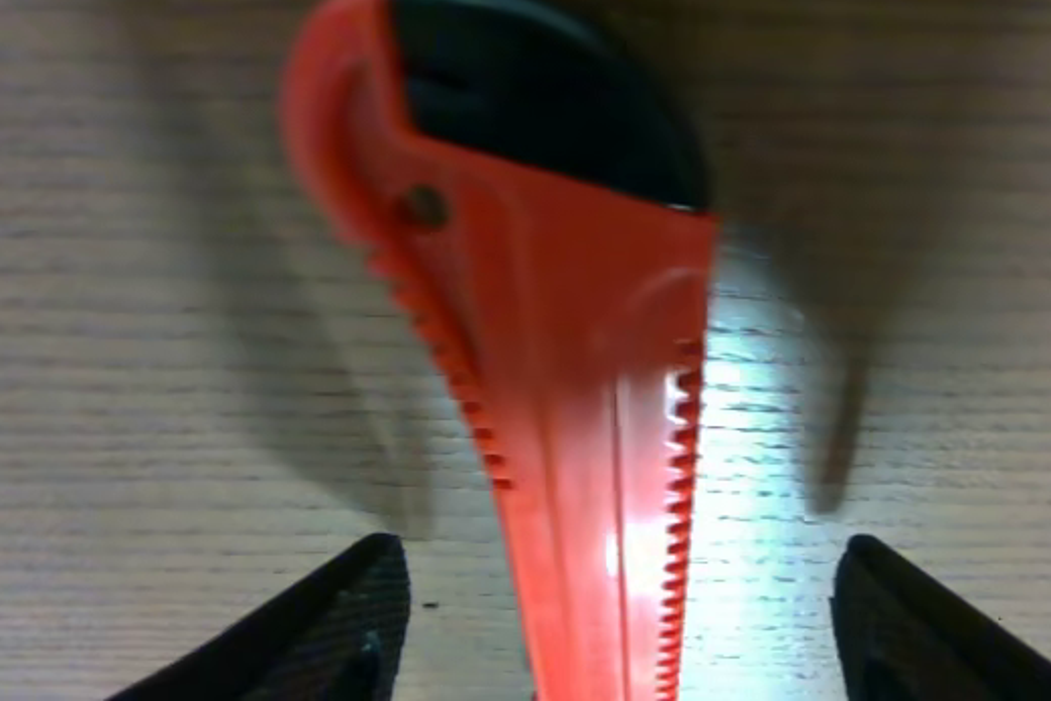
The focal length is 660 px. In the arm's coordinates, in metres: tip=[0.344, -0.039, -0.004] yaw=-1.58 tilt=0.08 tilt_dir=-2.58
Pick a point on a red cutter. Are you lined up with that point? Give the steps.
Red cutter: pixel (568, 396)
Going straight down, the gripper lands at: (608, 569)
Offset right in the picture ≈ -0.005 m
Offset up in the picture ≈ 0.037 m
Picture right, in the arm's axes = (cos(yaw), sin(yaw)) = (cos(-1.58), sin(-1.58)) = (-0.009, -1.000)
Picture up, in the arm's axes = (-sin(yaw), cos(yaw)) = (1.000, -0.009)
Move = offset right × picture right + offset up × picture up = -0.005 × (-0.009, -1.000) + 0.037 × (1.000, -0.009) = (0.037, 0.005) m
Target = tip + move = (0.344, -0.039) + (0.037, 0.005) = (0.381, -0.034) m
Distance to move = √(0.037² + 0.005²) = 0.037 m
Lined up (within 0.02 m)? 0.037 ≥ 0.02, so no
